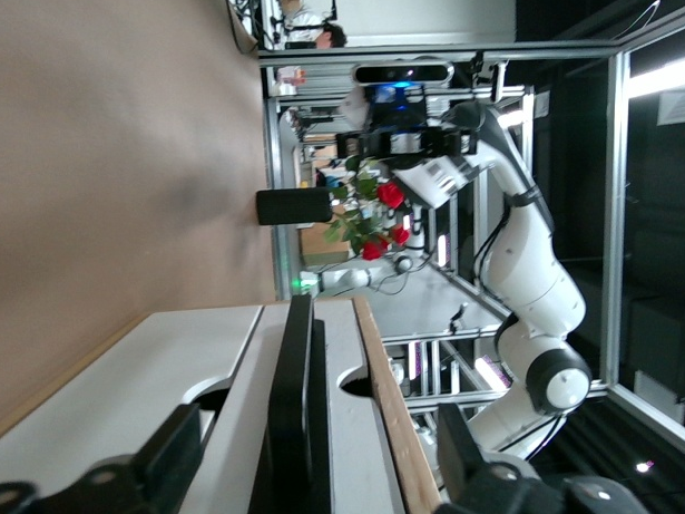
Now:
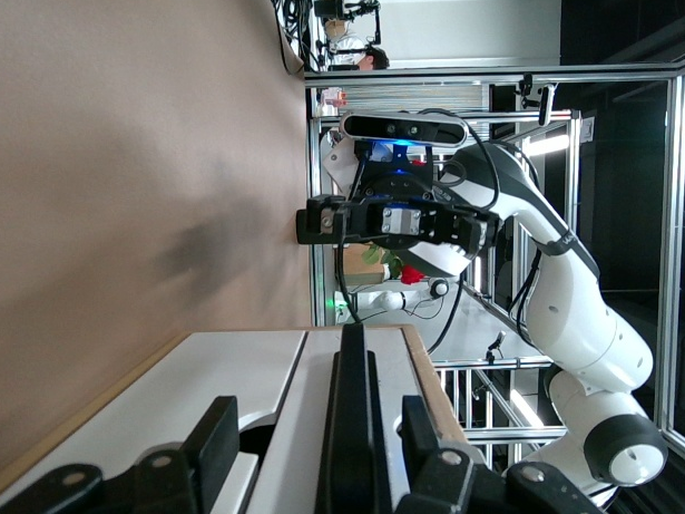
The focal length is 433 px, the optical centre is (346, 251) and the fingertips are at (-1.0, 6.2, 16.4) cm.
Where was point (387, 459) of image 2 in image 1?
[327, 408]
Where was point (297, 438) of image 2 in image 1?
[249, 399]
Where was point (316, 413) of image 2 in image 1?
[267, 376]
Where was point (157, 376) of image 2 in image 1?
[117, 354]
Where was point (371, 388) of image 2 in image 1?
[312, 348]
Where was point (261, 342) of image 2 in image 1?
[219, 318]
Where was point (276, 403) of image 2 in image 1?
[232, 369]
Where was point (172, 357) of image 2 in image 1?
[131, 336]
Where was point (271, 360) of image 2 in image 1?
[228, 333]
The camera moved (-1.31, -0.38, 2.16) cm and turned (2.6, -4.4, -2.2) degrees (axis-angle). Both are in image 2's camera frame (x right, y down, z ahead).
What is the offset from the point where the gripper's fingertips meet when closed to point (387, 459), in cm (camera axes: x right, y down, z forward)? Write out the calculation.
In image 1: (327, 408)
Lens distortion: small
With the camera's turn undone = (327, 408) rotated by (-2.6, 4.4, 2.2) degrees = (354, 430)
Disparity in x = 354 − 387 = -33 px
Pixels from centre = 354 − 346 = 8 px
Depth = (focal length × move right − pixels from centre × move ahead) ÷ disparity = (433 × (-1.31) − 8 × 2.16) ÷ (-33) = (-567.23 − 17.28) ÷ (-33) = -584.51 ÷ (-33) = 17.7 cm
Right of the camera = (x − centre x) × depth ÷ focal length = (387 − 346) × 17.7 ÷ 433 = 1.7 cm
Down from the camera = (y − centre y) × depth ÷ focal length = (459 − 251) × 17.7 ÷ 433 = 8.5 cm
From the fingertips = (right, down, depth) − fingertips = (1.7, 8.5, 17.7) − (-1.0, 6.2, 16.4) = (2.7, 2.3, 1.3) cm
Would closing now pinch that exact spot? no
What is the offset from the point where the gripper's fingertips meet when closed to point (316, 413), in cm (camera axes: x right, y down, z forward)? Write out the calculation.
In image 1: (267, 376)
Lens distortion: small
With the camera's turn undone = (267, 376) rotated by (-2.6, 4.4, 2.2) degrees = (295, 393)
Disparity in x = 295 − 316 = -21 px
Pixels from centre = 295 − 346 = -51 px
Depth = (focal length × move right − pixels from centre × move ahead) ÷ disparity = (433 × (-1.31) − (-51) × 2.16) ÷ (-21) = (-567.23 − (-110.16)) ÷ (-21) = -457.07 ÷ (-21) = 21.8 cm
Right of the camera = (x − centre x) × depth ÷ focal length = (316 − 346) × 21.8 ÷ 433 = -1.5 cm
Down from the camera = (y − centre y) × depth ÷ focal length = (413 − 251) × 21.8 ÷ 433 = 8.2 cm
From the fingertips = (right, down, depth) − fingertips = (-1.5, 8.2, 21.8) − (-1.0, 6.2, 16.4) = (-0.5, 2.0, 5.4) cm
Would closing now pinch that exact spot? no
